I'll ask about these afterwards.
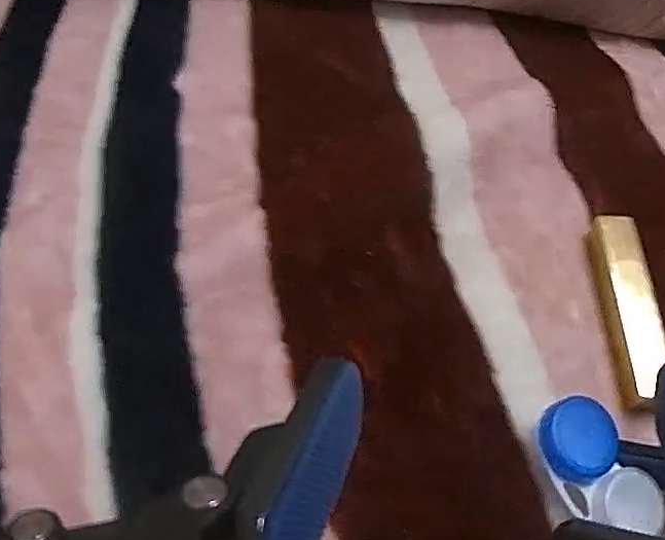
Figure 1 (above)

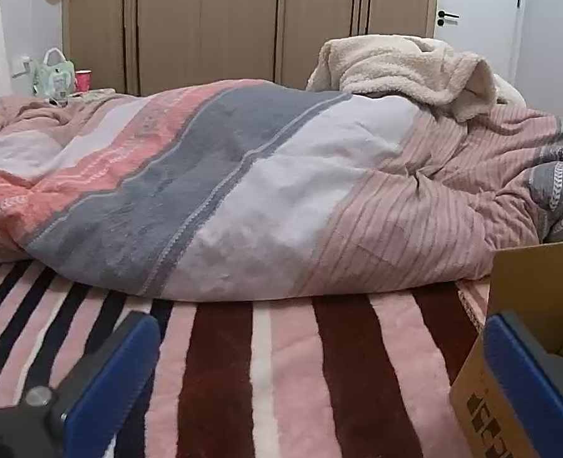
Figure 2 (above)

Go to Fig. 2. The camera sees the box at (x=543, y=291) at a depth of 28 centimetres.
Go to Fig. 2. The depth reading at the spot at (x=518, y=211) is 50 centimetres.
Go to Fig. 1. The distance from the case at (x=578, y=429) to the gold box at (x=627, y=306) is 7 centimetres.
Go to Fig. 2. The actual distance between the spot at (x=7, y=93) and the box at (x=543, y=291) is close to 174 centimetres.
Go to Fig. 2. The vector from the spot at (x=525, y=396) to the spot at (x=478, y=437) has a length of 28 centimetres.
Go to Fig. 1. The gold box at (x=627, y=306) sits 24 centimetres from the camera.
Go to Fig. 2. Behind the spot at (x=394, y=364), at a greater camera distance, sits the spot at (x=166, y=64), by 152 centimetres.
